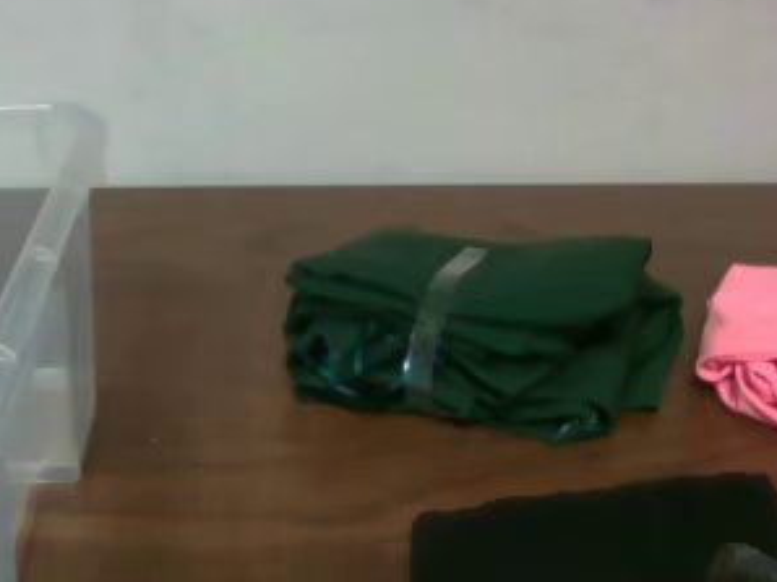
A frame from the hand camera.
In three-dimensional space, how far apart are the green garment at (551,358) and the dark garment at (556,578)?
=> 13 centimetres
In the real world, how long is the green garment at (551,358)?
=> 19 centimetres
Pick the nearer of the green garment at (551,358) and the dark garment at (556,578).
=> The dark garment
